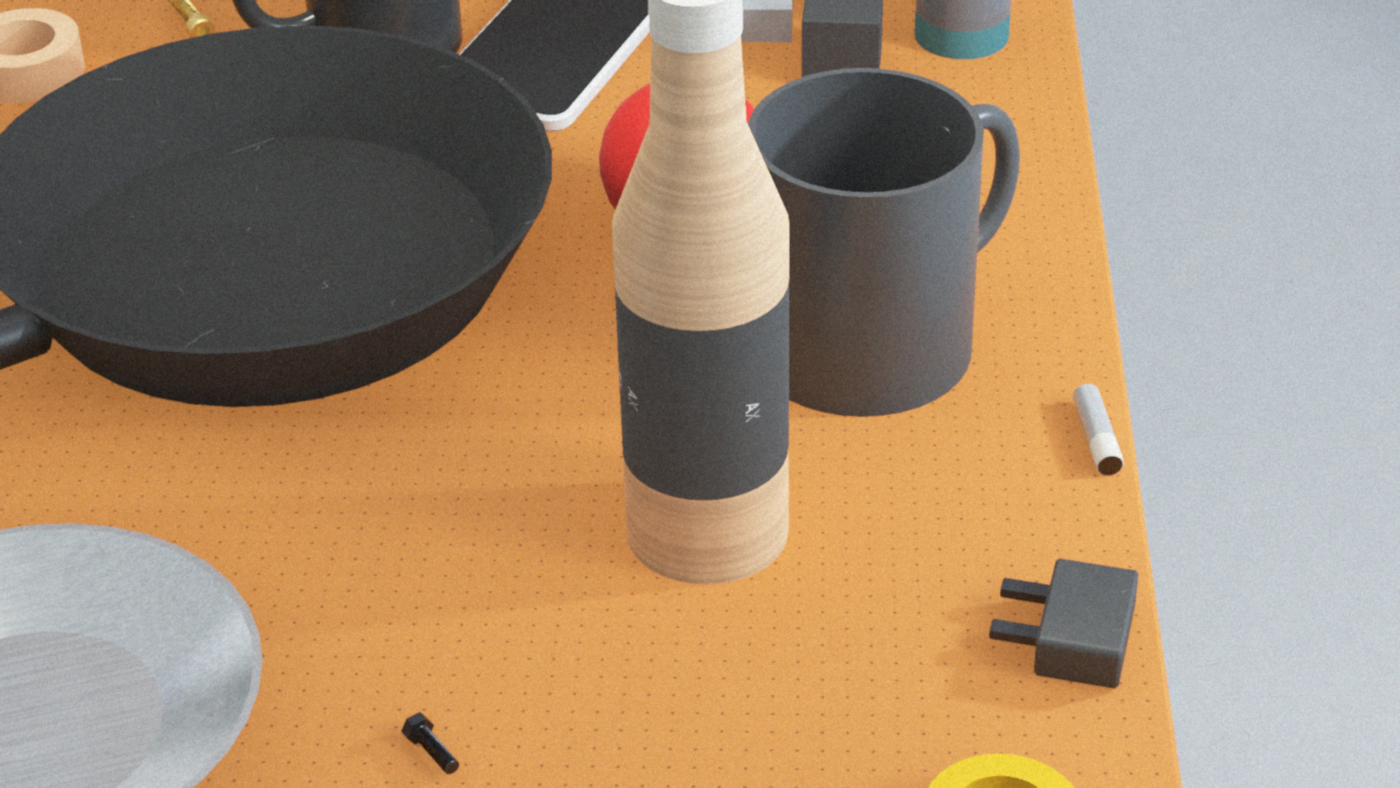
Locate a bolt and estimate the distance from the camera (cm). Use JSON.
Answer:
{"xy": [427, 739], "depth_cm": 91.6}

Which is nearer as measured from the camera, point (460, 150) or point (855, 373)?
point (855, 373)

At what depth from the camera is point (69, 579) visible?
97.3 centimetres

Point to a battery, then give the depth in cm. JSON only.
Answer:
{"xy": [1097, 430], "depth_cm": 103.3}

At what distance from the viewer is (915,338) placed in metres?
1.040

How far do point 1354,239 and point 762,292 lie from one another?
1626mm

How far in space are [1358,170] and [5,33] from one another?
1.560 meters

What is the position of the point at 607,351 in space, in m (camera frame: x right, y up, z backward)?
(-0.037, 0.017, -1.094)

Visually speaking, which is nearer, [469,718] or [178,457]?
[469,718]

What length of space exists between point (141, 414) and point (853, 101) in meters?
0.305

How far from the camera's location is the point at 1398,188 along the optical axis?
8.189 ft

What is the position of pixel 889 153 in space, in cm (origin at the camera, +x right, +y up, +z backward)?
(7.5, 9.6, -108.3)

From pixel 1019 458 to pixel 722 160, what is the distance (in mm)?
213

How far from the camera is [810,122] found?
107.1 cm

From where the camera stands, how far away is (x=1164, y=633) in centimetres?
204.0

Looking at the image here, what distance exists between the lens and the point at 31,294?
3.618 feet

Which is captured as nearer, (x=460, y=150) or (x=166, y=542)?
(x=166, y=542)

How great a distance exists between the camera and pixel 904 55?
1.268 m

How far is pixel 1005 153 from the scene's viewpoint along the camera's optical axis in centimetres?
108.5
